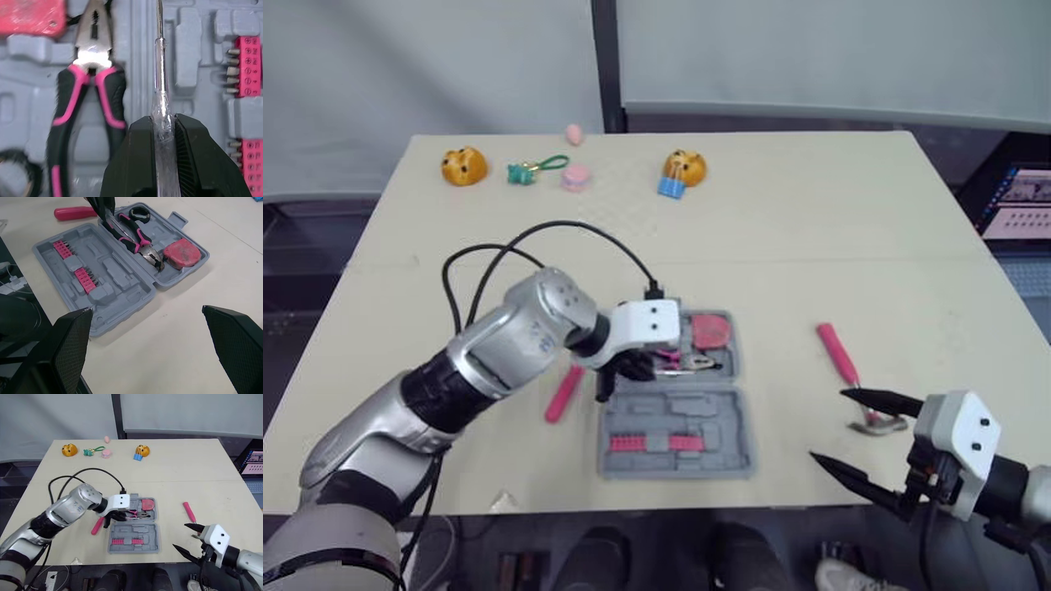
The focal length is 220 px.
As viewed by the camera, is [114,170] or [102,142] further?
[102,142]

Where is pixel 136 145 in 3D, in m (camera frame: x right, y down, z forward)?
(0.001, 0.015, 0.071)

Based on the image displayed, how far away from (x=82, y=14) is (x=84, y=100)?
0.067 m

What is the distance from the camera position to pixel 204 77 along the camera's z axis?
0.164 metres

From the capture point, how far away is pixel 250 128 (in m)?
0.149

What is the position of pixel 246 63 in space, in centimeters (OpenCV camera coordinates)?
(8.5, -2.6, 15.6)

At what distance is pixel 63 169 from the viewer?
0.506 ft

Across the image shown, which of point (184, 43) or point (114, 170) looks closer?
point (114, 170)

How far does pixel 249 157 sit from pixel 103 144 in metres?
0.105

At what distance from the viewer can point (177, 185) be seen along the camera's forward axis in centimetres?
8.8

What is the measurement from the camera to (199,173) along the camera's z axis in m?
0.059

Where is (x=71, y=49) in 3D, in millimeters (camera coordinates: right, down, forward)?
(-46, -37, 171)

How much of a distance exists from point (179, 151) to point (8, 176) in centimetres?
14.4

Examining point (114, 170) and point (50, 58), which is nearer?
point (114, 170)

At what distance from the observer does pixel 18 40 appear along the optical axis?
0.551 ft

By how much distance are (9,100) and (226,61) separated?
0.169 m

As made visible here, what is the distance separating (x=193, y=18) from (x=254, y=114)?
0.084m

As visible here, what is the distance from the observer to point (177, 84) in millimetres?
161

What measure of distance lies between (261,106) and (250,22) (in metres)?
0.064

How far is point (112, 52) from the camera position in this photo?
167 mm

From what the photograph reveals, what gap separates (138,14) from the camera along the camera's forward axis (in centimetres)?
17.0
